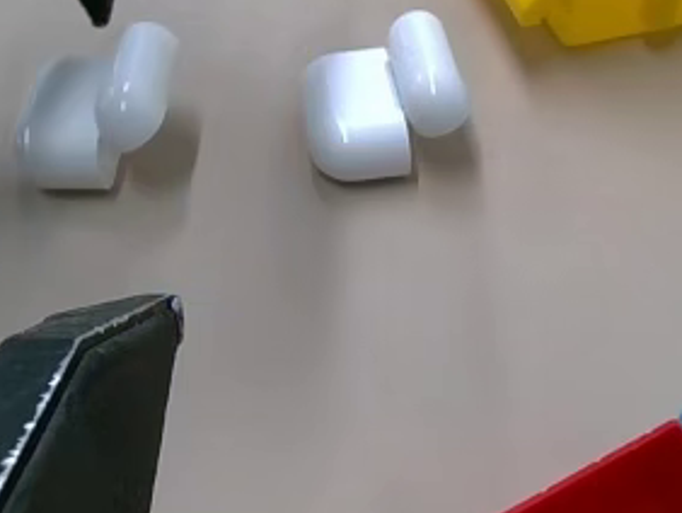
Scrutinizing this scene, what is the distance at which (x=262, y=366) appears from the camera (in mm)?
252

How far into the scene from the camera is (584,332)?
0.833ft

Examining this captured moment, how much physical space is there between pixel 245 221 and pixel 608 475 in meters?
0.135

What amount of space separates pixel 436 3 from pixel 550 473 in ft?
0.638

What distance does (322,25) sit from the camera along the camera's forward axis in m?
0.348

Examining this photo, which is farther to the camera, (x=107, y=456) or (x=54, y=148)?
(x=54, y=148)

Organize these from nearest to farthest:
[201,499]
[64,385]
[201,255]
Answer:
[64,385] < [201,499] < [201,255]

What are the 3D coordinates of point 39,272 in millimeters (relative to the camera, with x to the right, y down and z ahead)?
(-85, 5, 278)

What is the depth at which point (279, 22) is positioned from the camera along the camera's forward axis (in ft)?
1.149

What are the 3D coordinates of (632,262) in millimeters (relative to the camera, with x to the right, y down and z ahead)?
(84, 2, 269)

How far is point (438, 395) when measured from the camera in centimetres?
24.3

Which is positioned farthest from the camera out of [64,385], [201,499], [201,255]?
[201,255]

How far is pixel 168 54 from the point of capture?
0.304 m

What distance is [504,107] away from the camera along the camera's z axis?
0.315 metres

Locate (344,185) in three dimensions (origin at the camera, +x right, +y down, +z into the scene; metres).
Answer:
(0.001, -0.022, 0.296)

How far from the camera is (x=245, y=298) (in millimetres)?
268

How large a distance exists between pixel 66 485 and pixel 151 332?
0.026 metres

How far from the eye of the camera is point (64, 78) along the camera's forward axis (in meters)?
0.304

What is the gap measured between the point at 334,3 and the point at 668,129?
0.131m

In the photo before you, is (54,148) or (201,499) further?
(54,148)

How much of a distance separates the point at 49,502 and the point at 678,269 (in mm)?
232

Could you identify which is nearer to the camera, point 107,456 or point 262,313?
point 107,456
